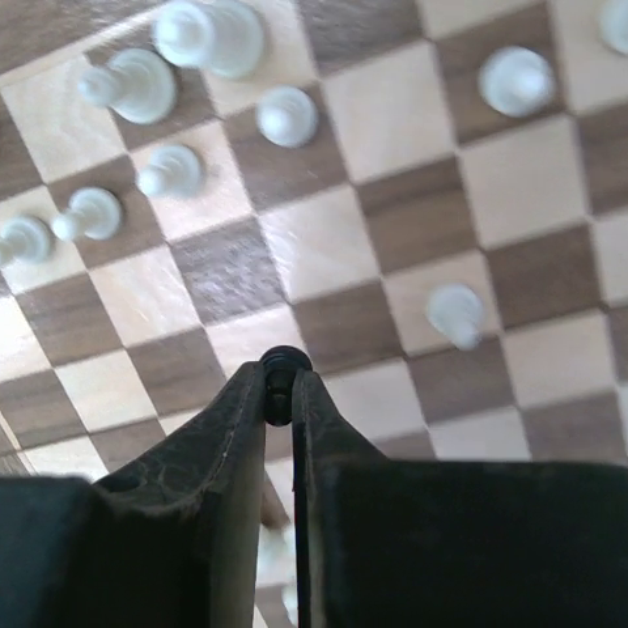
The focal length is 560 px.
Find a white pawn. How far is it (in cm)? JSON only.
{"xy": [517, 85], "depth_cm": 14.3}
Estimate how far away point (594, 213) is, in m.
0.157
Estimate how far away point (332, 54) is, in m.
0.151
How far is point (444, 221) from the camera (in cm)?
16.4
